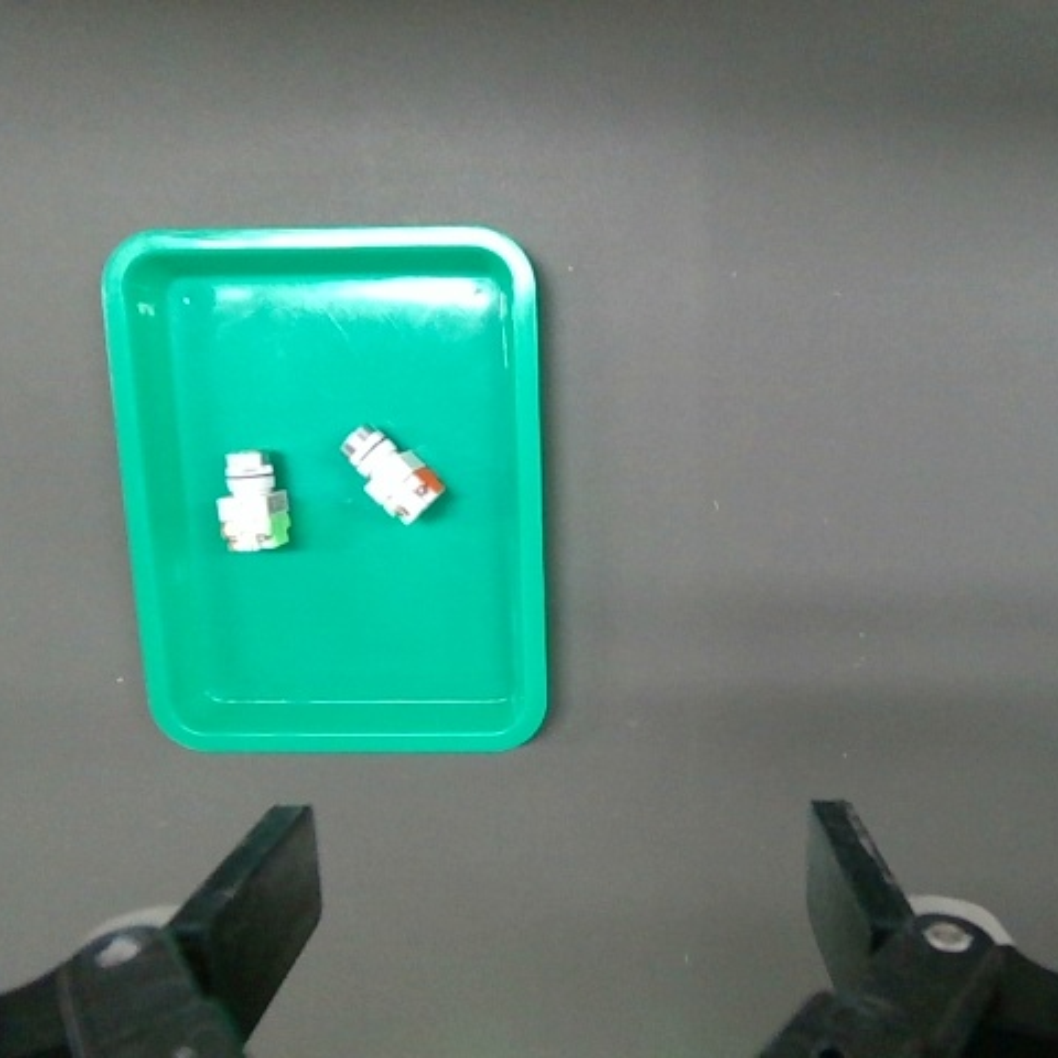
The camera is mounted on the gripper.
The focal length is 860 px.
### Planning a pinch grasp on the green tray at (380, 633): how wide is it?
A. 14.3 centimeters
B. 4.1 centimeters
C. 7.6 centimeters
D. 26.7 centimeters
D. 26.7 centimeters

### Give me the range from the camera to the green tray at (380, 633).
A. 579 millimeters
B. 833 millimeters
A. 579 millimeters

